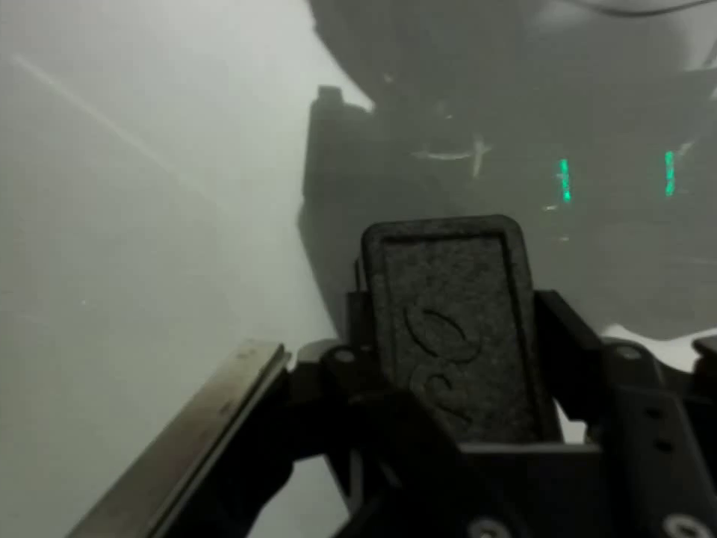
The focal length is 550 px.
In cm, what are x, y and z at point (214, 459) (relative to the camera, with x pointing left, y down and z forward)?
(2.4, 3.1, 9.0)

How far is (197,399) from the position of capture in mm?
105

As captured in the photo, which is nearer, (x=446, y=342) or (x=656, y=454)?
(x=656, y=454)

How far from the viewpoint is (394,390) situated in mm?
102

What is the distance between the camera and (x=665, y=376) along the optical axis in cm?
12.3

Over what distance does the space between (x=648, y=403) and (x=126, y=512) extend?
8.9cm

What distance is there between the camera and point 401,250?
0.170 m

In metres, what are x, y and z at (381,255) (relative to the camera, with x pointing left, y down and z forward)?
(-0.007, -0.004, 0.167)

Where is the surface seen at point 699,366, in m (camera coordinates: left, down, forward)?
(-0.074, 0.021, 0.119)

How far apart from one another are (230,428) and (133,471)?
0.056 ft

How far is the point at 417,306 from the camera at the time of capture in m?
0.163

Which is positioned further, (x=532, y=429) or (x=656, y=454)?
(x=532, y=429)

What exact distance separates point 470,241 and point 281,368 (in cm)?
8.2

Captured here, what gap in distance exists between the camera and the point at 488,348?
0.161 meters

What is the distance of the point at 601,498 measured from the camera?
3.35 inches

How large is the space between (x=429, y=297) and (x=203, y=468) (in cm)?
9.3

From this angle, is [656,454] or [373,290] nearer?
[656,454]

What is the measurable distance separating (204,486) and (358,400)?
0.029 metres

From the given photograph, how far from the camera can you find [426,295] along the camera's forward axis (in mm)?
165

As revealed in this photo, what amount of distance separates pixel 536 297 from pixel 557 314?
0.045 ft

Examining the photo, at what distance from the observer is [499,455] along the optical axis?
3.73 inches
